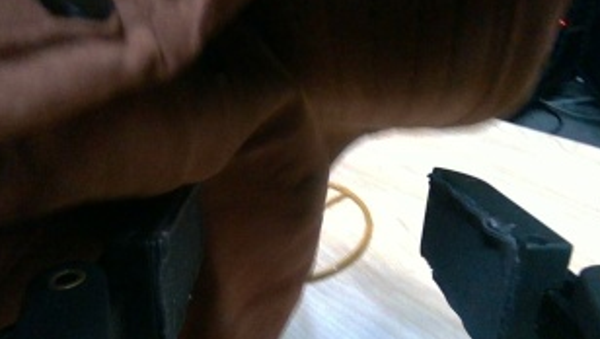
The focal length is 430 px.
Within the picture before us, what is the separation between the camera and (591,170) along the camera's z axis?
45.9cm

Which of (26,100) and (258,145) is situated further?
(258,145)

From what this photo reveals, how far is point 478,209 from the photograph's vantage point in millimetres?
83

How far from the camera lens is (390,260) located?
375 millimetres

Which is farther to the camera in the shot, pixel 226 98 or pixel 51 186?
pixel 226 98

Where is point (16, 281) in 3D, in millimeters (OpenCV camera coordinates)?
(-53, 21, 74)

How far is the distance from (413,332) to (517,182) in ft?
0.756

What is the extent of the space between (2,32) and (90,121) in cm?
2.2

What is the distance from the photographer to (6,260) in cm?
7.5

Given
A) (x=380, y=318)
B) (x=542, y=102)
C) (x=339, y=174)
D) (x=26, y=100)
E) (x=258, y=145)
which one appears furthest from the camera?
(x=542, y=102)

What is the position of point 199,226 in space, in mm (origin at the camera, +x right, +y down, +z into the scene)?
(-23, 13, 94)

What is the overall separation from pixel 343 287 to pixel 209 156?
290mm

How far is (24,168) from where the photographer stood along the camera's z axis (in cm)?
7.7

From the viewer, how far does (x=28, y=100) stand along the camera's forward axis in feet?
0.233

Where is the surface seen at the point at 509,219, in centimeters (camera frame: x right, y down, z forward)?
(3.8, 0.9, 7.9)

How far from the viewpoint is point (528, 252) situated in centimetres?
7.0

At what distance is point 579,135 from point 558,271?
1895mm

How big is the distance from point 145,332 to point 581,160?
52.4 cm

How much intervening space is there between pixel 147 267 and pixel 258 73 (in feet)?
0.191

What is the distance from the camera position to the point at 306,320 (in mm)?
325

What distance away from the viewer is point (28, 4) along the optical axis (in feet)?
0.247

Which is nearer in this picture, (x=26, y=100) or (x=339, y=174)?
(x=26, y=100)

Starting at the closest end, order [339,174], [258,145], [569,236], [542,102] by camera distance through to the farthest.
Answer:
1. [258,145]
2. [569,236]
3. [339,174]
4. [542,102]
